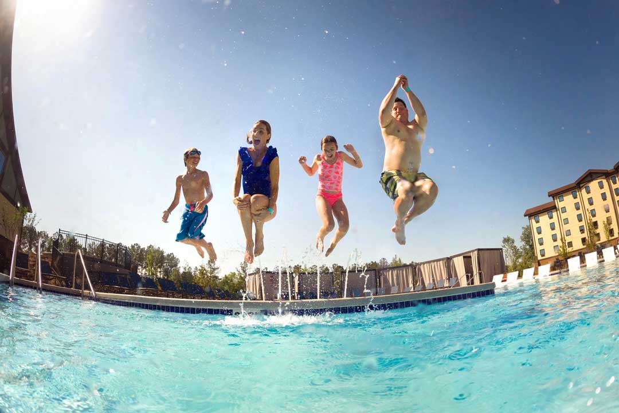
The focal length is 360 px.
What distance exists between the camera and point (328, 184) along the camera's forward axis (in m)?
5.34

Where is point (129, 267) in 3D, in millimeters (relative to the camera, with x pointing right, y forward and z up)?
(-9809, 19609, -3332)

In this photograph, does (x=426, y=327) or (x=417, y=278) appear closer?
(x=426, y=327)

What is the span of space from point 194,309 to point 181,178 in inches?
112

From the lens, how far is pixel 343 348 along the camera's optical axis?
12.9ft

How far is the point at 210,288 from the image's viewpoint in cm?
2816

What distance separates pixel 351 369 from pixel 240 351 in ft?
4.61

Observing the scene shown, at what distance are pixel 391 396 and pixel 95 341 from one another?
3271mm

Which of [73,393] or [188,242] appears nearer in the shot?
[73,393]

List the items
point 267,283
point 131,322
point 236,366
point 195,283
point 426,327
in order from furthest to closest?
point 195,283 > point 267,283 > point 131,322 > point 426,327 > point 236,366

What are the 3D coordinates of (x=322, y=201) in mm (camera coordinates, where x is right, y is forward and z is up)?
(189, 5273, 72)

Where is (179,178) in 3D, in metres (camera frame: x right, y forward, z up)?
(-2.40, 6.63, 0.52)

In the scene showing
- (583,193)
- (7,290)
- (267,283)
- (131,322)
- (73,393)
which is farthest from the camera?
(583,193)

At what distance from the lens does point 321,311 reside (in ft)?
23.7

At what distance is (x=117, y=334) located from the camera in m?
4.50

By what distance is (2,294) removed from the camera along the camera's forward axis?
6.95 m

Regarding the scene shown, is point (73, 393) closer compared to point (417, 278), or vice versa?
point (73, 393)

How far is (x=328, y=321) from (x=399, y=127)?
140 inches

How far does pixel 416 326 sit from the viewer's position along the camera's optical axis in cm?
509

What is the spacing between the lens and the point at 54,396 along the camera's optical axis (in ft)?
7.55

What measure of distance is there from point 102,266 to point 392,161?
16.7 meters

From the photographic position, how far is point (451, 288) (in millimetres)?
8742

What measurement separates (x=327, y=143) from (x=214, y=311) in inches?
174
